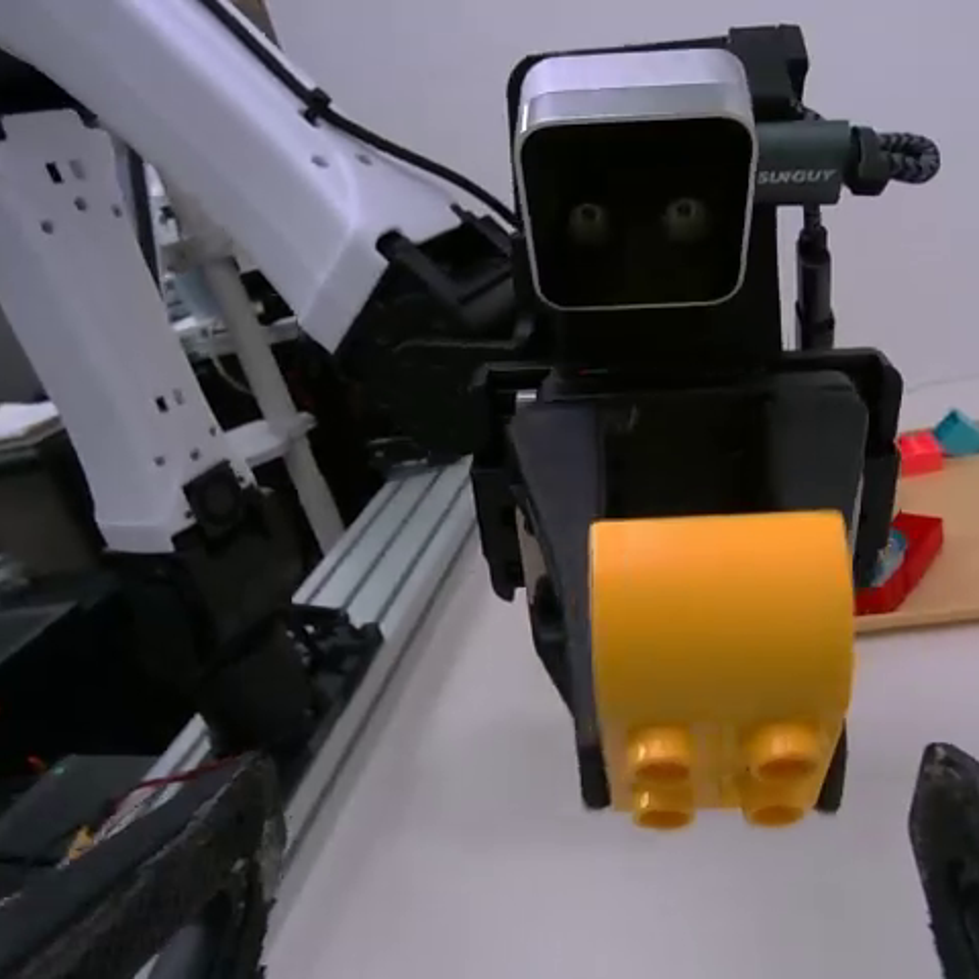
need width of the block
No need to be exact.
Probably around 0.03 m.
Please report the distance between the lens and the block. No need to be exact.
Somewhere near 0.10 m.
